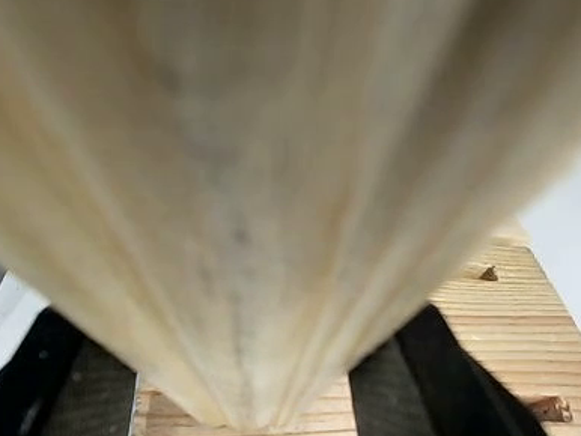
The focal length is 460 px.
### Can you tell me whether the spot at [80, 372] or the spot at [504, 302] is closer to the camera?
The spot at [80, 372].

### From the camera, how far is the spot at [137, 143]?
5.1 cm.

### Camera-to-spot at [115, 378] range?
7.4 cm.

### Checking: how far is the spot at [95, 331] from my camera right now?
6.7 cm.

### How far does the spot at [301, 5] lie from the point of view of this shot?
4.5 cm.

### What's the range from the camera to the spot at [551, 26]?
5.3 cm.

